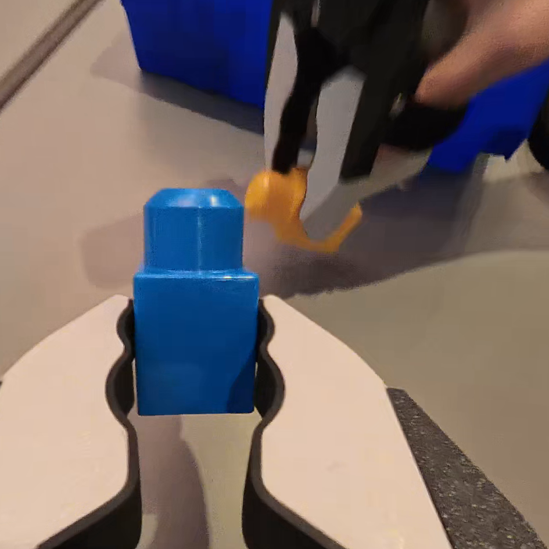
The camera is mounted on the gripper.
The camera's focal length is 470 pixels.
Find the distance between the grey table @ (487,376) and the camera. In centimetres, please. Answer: 29.0 cm
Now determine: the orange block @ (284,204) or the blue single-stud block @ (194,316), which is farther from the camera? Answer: The orange block
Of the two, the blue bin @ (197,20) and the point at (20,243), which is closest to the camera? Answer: The point at (20,243)
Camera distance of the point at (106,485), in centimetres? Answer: 6.5 cm
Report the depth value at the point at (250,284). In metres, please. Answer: 0.116 m
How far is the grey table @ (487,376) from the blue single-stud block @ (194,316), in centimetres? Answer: 23.2 cm
